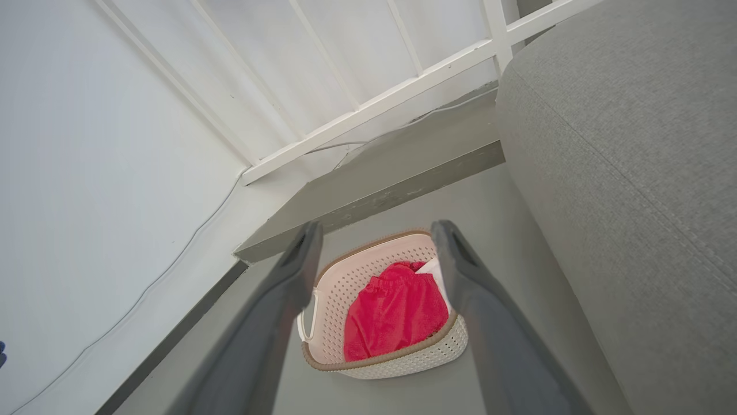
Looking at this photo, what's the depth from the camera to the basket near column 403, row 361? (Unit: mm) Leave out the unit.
425
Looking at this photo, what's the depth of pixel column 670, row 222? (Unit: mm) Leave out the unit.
177
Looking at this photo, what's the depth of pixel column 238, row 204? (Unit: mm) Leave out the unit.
962
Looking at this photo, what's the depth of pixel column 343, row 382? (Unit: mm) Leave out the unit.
552
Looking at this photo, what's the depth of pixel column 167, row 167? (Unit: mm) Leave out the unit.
815
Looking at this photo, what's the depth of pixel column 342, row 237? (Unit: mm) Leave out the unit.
865
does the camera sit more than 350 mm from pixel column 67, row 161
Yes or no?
Yes
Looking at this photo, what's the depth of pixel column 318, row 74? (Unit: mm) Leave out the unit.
963
